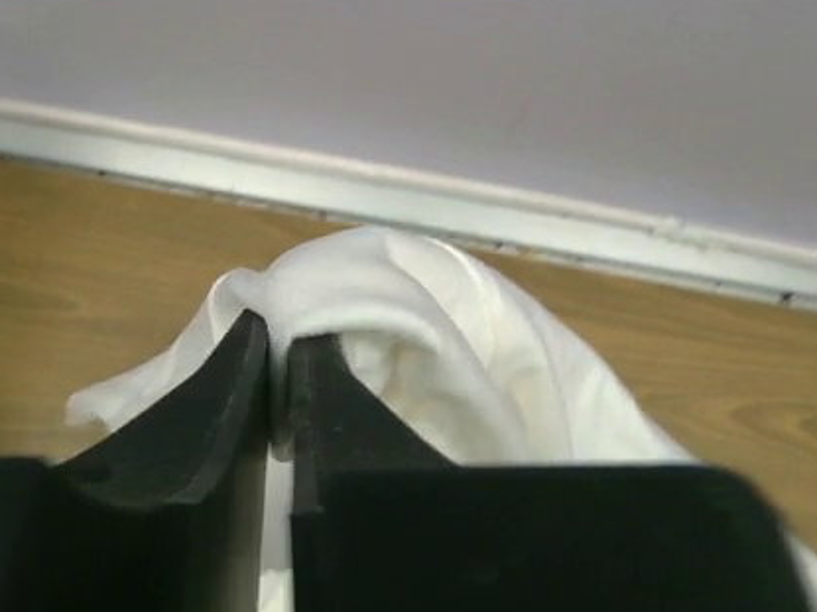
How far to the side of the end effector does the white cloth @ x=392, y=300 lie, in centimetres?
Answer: right by 2.1 cm
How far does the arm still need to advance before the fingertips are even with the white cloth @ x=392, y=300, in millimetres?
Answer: 5 mm
